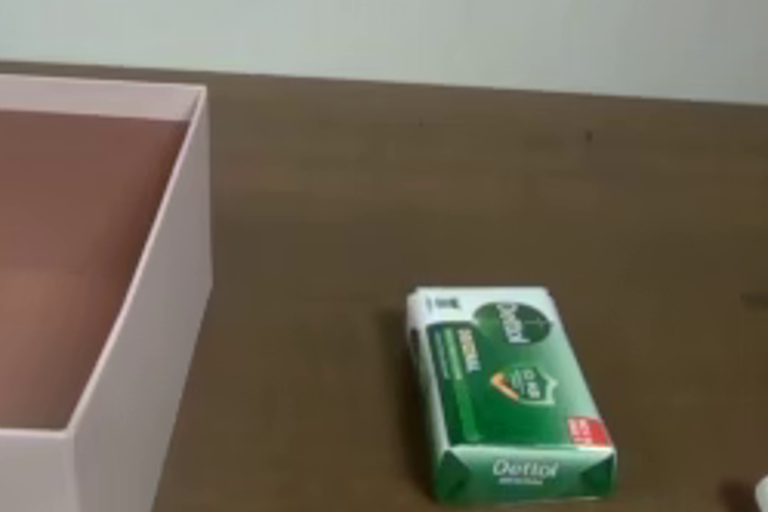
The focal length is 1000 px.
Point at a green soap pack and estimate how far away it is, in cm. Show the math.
Pixel: (519, 433)
Edge pixels: (426, 406), (584, 379)
Size in pixels = √((584 - 426)² + (406 - 379)²) = 160 px
Actual size ≈ 5.5 cm
Distance from the camera = focal length × actual size / size in pixels = 1000 × 5.5 / 160 = 34.4 cm
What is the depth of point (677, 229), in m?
0.48
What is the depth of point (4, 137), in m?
0.40
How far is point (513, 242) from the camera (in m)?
0.47
